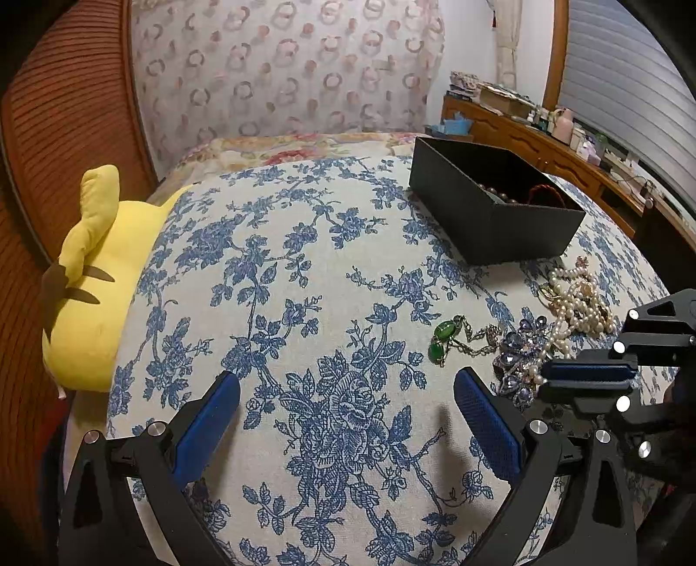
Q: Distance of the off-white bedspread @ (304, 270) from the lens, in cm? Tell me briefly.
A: Along the camera's viewing axis, the off-white bedspread @ (304, 270) is 17.7cm out.
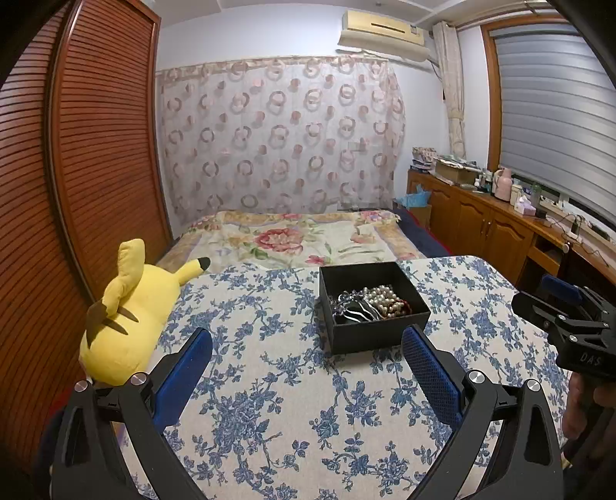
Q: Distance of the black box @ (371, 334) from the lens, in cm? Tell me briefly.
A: Along the camera's viewing axis, the black box @ (371, 334) is 27.1cm out.
